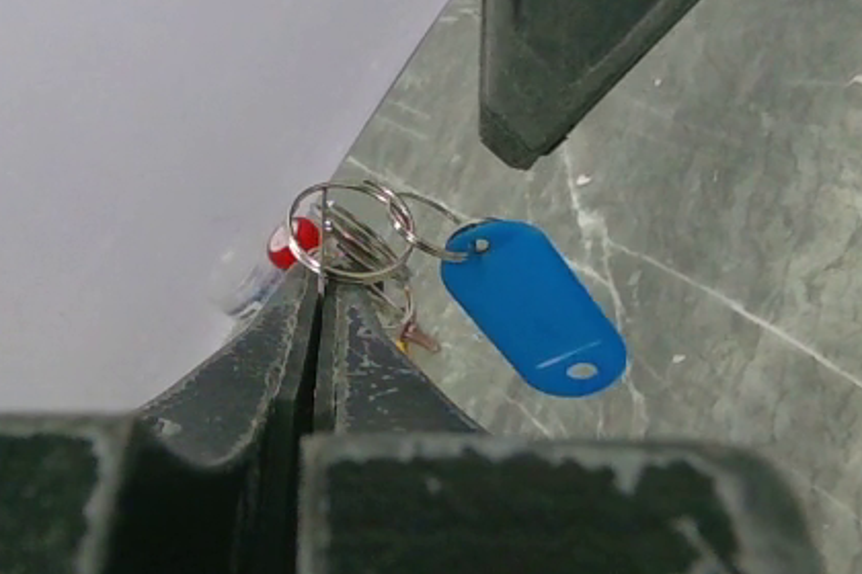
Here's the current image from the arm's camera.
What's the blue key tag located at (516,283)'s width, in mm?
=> 20 millimetres
